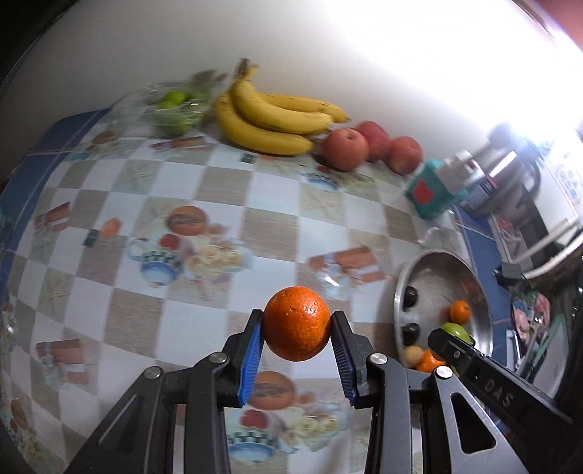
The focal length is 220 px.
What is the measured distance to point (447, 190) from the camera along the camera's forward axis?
0.282 meters

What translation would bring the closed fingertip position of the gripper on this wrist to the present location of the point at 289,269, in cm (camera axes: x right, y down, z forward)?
(-0.6, -2.1, 11.2)

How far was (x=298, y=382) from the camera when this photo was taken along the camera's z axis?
193 millimetres

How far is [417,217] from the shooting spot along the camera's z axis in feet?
1.136

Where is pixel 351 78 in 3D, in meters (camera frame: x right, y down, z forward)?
(0.105, -0.329, 0.309)

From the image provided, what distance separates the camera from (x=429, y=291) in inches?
11.12

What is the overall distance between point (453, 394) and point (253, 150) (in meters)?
0.356

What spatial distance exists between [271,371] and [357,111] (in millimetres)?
453

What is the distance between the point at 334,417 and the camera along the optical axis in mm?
183

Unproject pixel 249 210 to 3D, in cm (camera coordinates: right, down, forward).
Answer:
(-5.5, -5.5, 25.9)

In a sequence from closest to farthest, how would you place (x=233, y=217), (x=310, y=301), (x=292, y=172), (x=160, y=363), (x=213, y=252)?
1. (x=310, y=301)
2. (x=160, y=363)
3. (x=213, y=252)
4. (x=233, y=217)
5. (x=292, y=172)

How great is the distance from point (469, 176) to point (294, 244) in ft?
0.881

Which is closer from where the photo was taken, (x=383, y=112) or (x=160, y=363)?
(x=160, y=363)

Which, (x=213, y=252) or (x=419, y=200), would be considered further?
(x=419, y=200)

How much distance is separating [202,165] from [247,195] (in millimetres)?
84

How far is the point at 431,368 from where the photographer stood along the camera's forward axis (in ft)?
0.666

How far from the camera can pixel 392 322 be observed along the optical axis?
0.809 feet

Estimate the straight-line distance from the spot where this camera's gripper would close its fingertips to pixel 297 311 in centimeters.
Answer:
3.2

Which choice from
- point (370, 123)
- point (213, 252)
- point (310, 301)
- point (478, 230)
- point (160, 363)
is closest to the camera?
point (310, 301)

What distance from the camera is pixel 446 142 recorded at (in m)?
0.394

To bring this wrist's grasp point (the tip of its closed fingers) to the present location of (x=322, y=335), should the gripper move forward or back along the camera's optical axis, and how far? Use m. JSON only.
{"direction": "back", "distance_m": 0.030}

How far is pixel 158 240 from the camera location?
0.216m

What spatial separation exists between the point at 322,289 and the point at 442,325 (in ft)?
0.651

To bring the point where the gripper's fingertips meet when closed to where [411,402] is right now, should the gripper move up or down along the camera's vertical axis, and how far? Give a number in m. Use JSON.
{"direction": "down", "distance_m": 0.017}

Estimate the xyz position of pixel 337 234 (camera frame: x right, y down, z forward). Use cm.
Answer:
(5.3, -2.8, 27.8)

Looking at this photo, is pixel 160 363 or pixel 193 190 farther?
pixel 193 190

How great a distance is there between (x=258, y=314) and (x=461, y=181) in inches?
12.86
